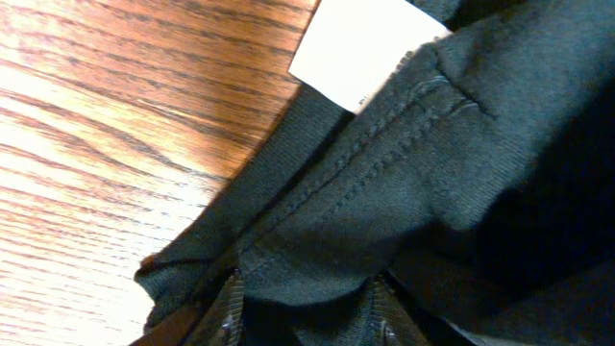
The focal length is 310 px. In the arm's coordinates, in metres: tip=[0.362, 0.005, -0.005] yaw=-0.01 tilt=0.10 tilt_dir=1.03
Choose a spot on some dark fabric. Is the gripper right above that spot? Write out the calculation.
Dark fabric: at (347, 185)
Where the gripper would land: (305, 284)
Error right in the picture ≈ 0.011 m
Error up in the picture ≈ 0.033 m
Picture right, in the arm's axes = (cos(yaw), sin(yaw)) = (cos(-0.01), sin(-0.01)) = (1.000, -0.010)
Picture up, in the arm's axes = (-sin(yaw), cos(yaw)) = (0.010, 1.000)
Move = error right · picture right + error up · picture up = 0.011 · (1.000, -0.010) + 0.033 · (0.010, 1.000) = (0.011, 0.033) m
New position = tip + move = (0.362, 0.005) + (0.011, 0.033) = (0.373, 0.038) m
Distance to move = √(0.011² + 0.033²) = 0.035 m
Lined up (within 0.02 m)? 0.035 ≥ 0.02, so no
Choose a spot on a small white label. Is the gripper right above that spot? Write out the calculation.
Small white label: at (363, 34)
Where the gripper would land: (305, 284)
Error right in the picture ≈ 0.013 m
Error up in the picture ≈ 0.070 m
Picture right, in the arm's axes = (cos(yaw), sin(yaw)) = (cos(-0.01), sin(-0.01)) = (1.000, -0.010)
Picture up, in the arm's axes = (-sin(yaw), cos(yaw)) = (0.010, 1.000)
Move = error right · picture right + error up · picture up = 0.013 · (1.000, -0.010) + 0.070 · (0.010, 1.000) = (0.014, 0.070) m
New position = tip + move = (0.362, 0.005) + (0.014, 0.070) = (0.376, 0.075) m
Distance to move = √(0.014² + 0.070²) = 0.071 m
Lined up (within 0.02 m)? 0.071 ≥ 0.02, so no
